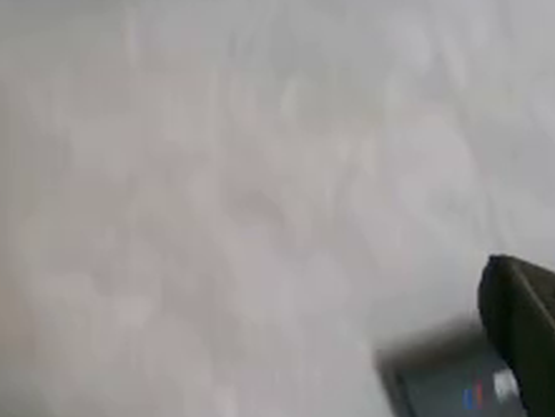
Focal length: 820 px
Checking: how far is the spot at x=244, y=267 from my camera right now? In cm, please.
~80.3 centimeters
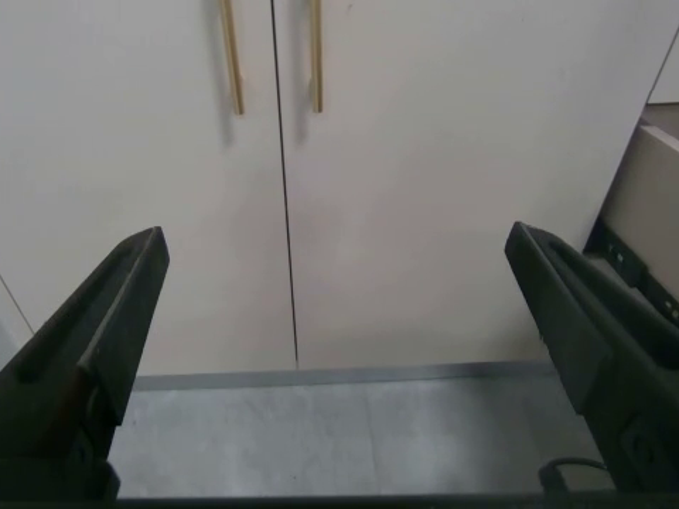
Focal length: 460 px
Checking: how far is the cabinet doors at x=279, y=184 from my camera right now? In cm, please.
~54.3 centimeters
